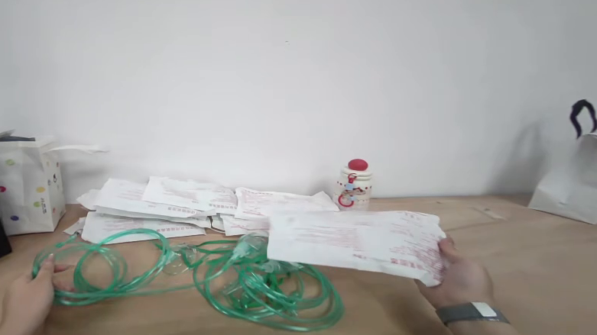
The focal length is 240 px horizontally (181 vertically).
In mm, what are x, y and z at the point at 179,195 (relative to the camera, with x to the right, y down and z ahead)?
(-250, 87, 489)

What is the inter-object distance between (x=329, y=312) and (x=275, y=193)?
350mm

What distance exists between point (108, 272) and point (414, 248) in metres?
0.461

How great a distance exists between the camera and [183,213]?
1.501 ft

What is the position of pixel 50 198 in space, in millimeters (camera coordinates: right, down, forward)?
(-496, 98, 370)

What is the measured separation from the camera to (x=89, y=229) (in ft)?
1.276

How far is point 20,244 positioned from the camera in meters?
0.338

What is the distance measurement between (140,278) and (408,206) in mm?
705

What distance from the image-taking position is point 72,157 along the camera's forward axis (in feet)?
1.560

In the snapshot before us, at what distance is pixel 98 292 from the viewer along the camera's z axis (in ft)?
0.986

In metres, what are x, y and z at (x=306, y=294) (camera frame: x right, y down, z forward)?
(0.003, 0.245, 0.413)

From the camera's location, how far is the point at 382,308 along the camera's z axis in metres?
0.427

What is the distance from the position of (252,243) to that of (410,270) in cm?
19.4

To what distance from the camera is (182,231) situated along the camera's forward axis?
47.7cm

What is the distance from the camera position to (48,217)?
0.373 metres

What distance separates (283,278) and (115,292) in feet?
0.854

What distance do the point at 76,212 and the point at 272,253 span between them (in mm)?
513

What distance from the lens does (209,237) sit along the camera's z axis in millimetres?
491
